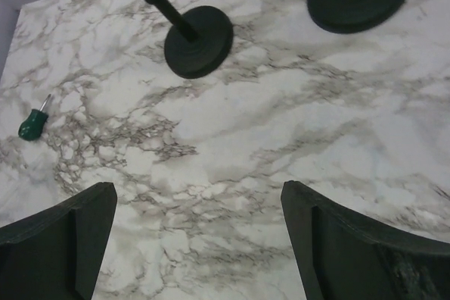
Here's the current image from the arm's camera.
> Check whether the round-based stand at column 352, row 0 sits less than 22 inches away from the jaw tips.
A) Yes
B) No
A) Yes
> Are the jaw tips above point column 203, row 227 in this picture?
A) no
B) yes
B) yes
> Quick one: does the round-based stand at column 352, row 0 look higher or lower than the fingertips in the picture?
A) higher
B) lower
A) higher
